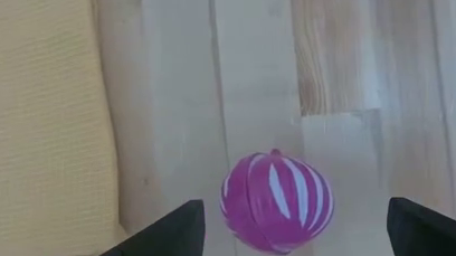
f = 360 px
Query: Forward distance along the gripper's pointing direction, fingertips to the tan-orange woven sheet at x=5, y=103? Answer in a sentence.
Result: Only counting the approach direction, the tan-orange woven sheet at x=5, y=103 is forward of the fingertip plane by 107 mm.
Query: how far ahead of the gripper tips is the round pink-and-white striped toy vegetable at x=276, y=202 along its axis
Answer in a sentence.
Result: The approach depth from the fingertips to the round pink-and-white striped toy vegetable at x=276, y=202 is about 43 mm.
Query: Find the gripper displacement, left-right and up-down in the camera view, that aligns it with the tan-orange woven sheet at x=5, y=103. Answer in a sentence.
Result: Pointing the fingers straight at the tan-orange woven sheet at x=5, y=103 calls for a shift of 159 mm to the left and 8 mm up.
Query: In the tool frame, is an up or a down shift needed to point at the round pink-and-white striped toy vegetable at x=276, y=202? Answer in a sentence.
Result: In the gripper's own frame, pointing straight at the round pink-and-white striped toy vegetable at x=276, y=202 requires the gripper to move down.
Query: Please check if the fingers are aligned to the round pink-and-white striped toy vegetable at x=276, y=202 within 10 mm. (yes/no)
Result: no
